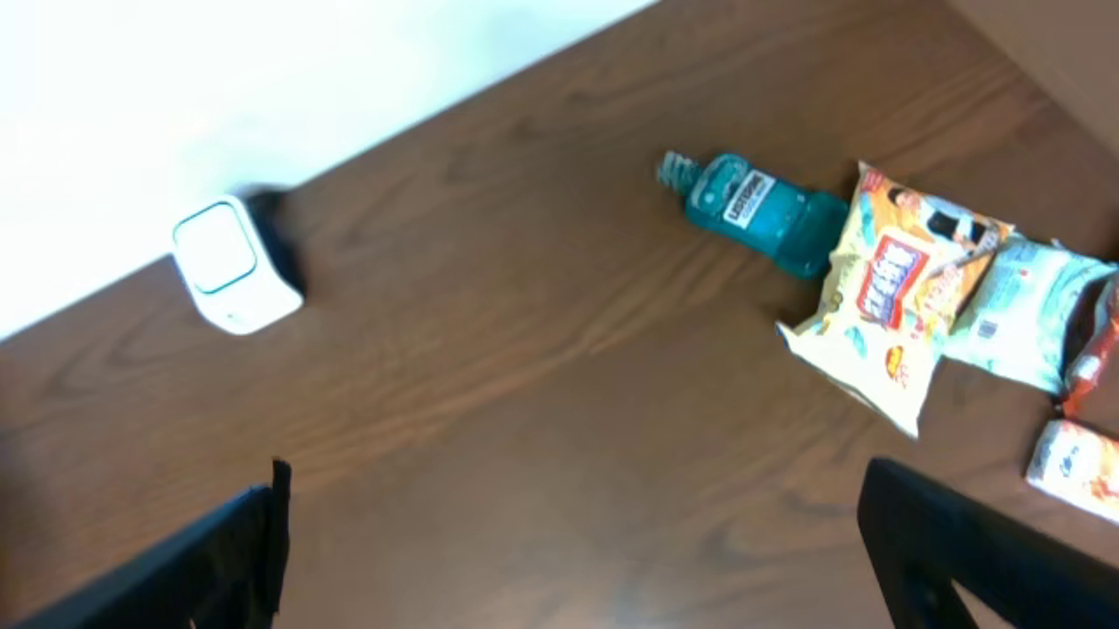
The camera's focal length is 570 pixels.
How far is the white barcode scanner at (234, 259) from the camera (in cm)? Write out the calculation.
Real span ~ 14.3 cm
Edge pixels: (218, 197), (253, 331)
Span in pixels = sqrt((253 - 218)**2 + (331 - 197)**2) = 138 px
Distance from the camera = focal length * real span / span in pixels = 570 * 14.3 / 138 = 59.1 cm
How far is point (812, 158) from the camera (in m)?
0.569
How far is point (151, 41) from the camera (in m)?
0.475
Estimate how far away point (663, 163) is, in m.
0.598
